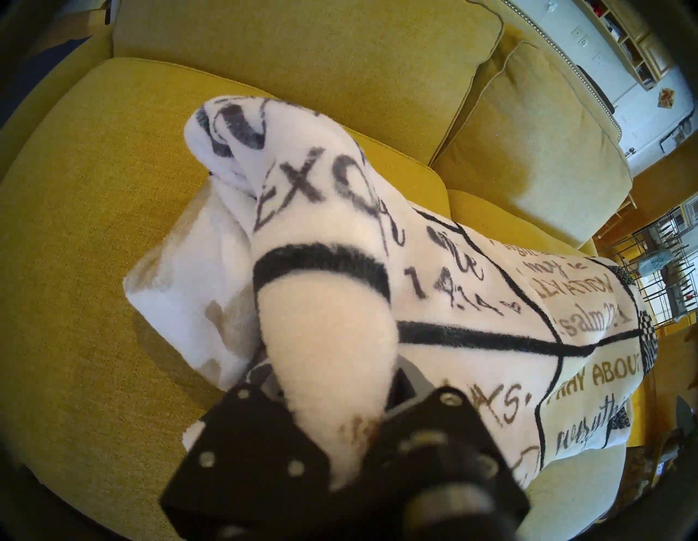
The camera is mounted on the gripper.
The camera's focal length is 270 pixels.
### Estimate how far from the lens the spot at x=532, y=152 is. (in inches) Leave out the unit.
19.4

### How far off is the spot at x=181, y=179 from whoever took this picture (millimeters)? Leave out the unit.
235

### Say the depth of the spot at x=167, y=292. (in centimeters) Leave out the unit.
12.3

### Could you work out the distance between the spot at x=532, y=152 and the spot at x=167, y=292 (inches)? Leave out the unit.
25.6

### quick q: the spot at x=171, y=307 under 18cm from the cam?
yes

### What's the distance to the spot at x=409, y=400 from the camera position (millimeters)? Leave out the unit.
79

